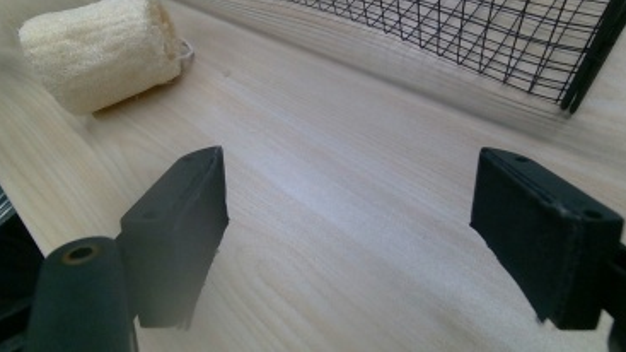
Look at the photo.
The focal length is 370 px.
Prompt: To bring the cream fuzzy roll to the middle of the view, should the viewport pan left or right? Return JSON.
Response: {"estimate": "left"}

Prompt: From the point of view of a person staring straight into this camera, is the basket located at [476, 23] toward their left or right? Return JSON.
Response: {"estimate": "left"}

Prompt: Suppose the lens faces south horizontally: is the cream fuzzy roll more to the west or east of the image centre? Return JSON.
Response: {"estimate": "east"}

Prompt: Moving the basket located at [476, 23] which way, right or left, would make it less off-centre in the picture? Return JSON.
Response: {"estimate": "left"}

